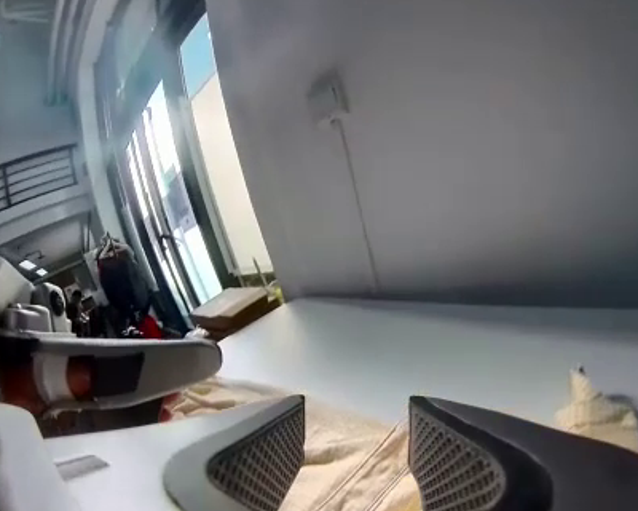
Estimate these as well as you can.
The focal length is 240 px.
Query: What's the z-distance of the spot at column 573, row 165 from the camera? Tell me briefly.
Result: 280 millimeters, roughly.
Query: What is the depth value of the spot at column 584, row 312? Tell me briefly.
Result: Approximately 252 millimeters.
Query: How much is the distance from the spot at column 539, row 200 to the spot at column 310, row 189? Answer in a sentence.
Result: My estimate is 551 millimeters.
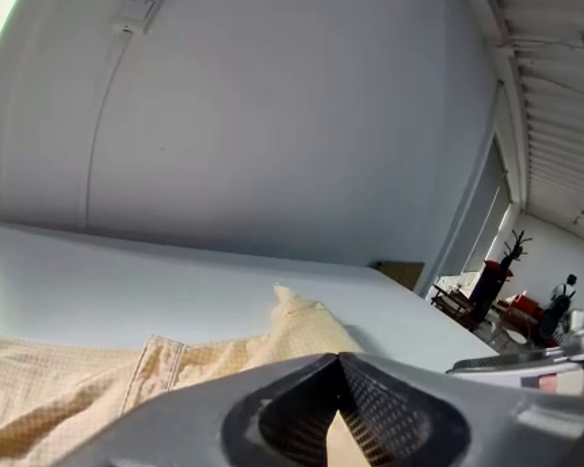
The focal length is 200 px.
Query: What's the z-distance of the spot at column 182, row 305 from the camera? Tell me briefly.
Result: 289 millimeters, roughly.
Query: What is the depth value of the spot at column 396, row 77? Tell me briefly.
Result: Approximately 610 millimeters.
Query: How much is the distance from the spot at column 298, row 131 to the spot at column 182, row 305? Answer in a sentence.
Result: My estimate is 512 millimeters.
